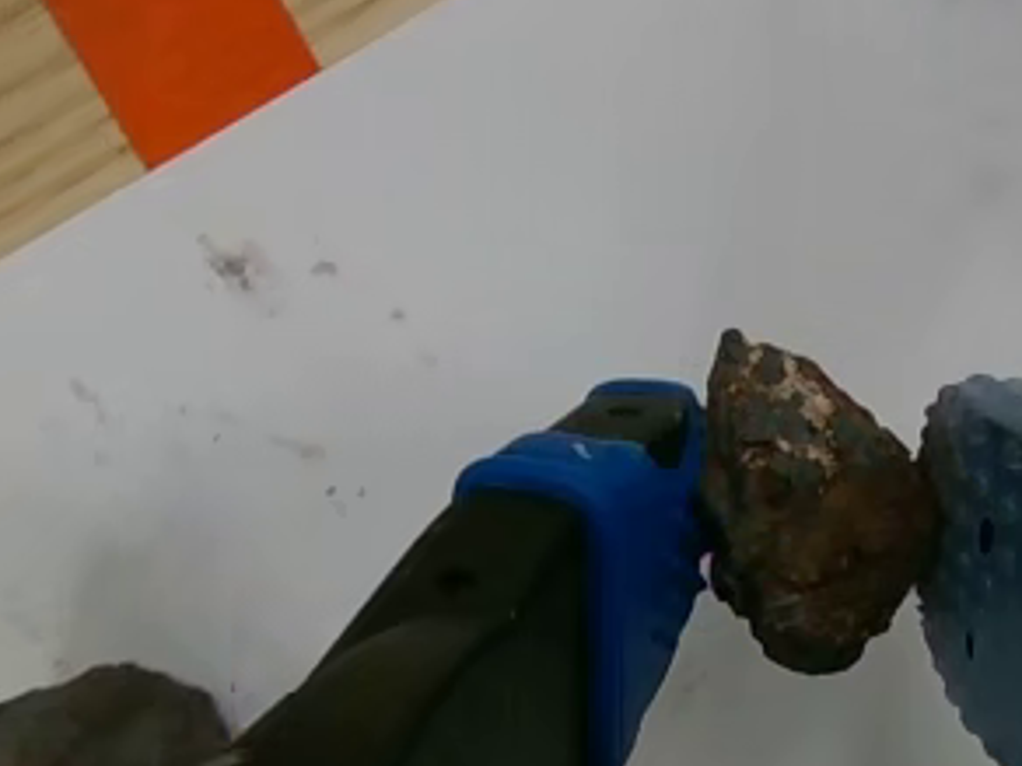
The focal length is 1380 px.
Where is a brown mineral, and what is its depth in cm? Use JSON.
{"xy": [813, 498], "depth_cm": 12.7}
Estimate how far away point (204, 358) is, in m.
0.139
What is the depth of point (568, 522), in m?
0.109
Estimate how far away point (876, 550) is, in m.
0.131
